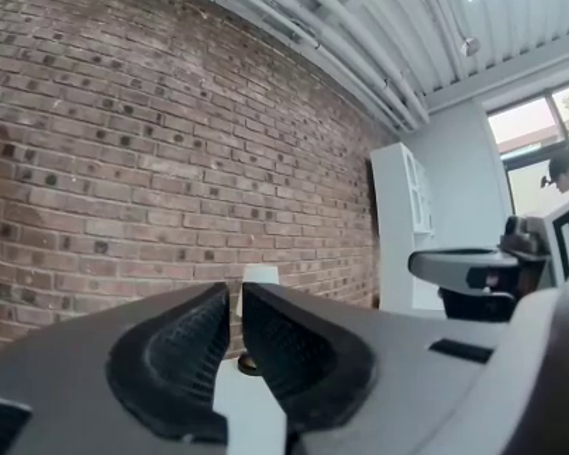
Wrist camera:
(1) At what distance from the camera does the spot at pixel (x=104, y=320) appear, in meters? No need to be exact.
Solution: 0.06
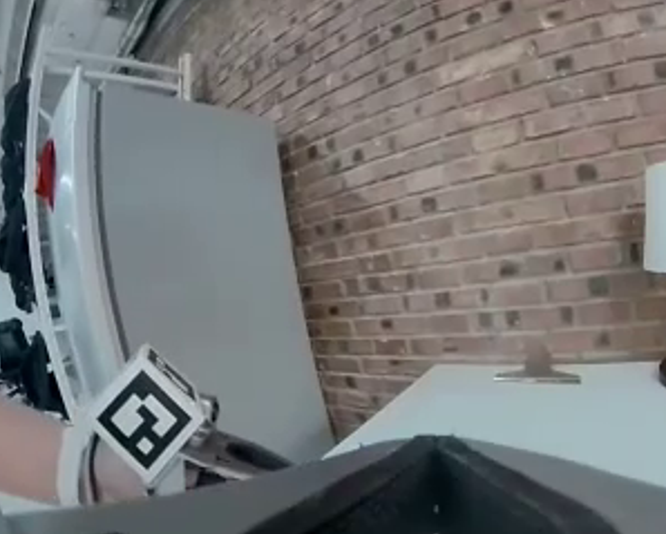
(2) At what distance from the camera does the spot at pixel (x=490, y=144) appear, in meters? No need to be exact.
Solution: 0.65
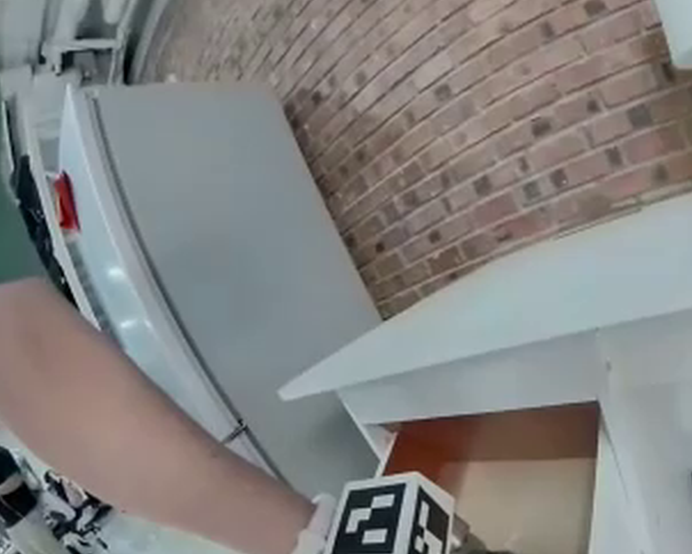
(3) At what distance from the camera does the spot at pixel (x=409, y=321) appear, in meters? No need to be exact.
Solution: 0.44
